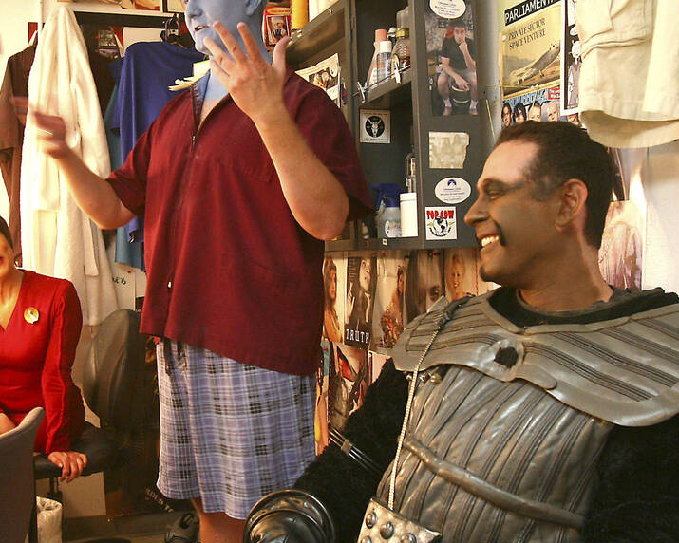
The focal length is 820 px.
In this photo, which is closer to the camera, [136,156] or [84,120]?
[136,156]

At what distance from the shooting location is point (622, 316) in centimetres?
130

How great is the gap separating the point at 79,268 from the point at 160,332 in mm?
2035

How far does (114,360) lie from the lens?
353 cm

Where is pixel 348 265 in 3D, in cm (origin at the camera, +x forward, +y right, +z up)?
(307, 3, 2)

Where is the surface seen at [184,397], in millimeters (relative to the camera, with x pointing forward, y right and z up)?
(1906, -362, -294)

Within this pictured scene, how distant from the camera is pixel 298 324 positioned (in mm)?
1861

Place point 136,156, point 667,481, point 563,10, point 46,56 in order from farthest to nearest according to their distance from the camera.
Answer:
point 46,56
point 136,156
point 563,10
point 667,481

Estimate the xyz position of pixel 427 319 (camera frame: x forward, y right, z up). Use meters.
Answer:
(1.52, 0.16, -0.09)

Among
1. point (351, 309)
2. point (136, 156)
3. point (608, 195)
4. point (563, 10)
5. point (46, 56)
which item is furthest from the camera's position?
point (46, 56)

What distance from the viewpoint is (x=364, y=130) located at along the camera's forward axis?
248cm

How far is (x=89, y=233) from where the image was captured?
386cm

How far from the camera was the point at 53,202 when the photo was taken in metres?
3.66

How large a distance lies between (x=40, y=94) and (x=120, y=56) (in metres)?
0.56

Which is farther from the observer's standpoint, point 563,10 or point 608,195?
point 563,10

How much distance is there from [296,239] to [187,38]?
2430mm

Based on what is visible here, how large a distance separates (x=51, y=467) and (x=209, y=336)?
56.0 inches

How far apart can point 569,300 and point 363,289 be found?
1.57 metres

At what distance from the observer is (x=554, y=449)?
1.20 m

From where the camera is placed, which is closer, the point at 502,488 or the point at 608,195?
the point at 502,488

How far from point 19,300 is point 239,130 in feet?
5.70

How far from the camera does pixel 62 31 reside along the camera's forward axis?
12.7ft

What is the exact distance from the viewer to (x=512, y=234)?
1.37 meters
